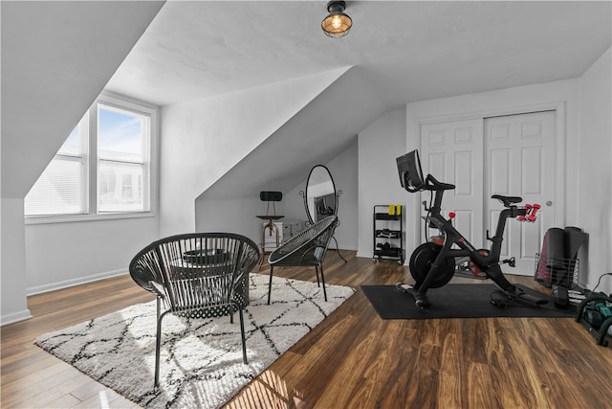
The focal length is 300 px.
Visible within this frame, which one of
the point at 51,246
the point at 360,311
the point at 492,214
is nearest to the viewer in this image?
the point at 360,311

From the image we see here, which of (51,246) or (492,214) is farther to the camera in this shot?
(492,214)

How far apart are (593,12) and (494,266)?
6.99 ft

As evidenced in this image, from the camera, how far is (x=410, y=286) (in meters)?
3.11

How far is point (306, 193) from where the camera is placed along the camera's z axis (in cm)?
500

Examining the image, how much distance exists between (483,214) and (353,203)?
7.28 feet

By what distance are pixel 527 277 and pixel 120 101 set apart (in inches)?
223

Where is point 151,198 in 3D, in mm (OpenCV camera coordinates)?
(-2271, -84, 4453)

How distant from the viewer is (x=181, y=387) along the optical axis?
61.0 inches

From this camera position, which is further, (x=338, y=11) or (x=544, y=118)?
(x=544, y=118)

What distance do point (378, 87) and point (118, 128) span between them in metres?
3.45

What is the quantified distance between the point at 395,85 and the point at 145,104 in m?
3.42

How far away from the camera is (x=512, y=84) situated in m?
3.76

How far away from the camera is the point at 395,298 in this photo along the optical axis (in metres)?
2.99

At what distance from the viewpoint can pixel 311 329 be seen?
2248mm

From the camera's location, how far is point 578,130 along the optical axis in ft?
11.7

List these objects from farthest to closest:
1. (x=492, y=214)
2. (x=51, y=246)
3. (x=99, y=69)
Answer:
1. (x=492, y=214)
2. (x=51, y=246)
3. (x=99, y=69)

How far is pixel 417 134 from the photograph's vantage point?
4426mm

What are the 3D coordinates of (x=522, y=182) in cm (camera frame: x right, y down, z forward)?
(279, -28, 390)

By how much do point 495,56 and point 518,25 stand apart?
55cm

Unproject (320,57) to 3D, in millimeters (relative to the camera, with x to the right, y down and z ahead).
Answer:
(145, -1434, 2969)

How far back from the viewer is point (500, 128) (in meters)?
4.02

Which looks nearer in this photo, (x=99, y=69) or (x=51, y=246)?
(x=99, y=69)
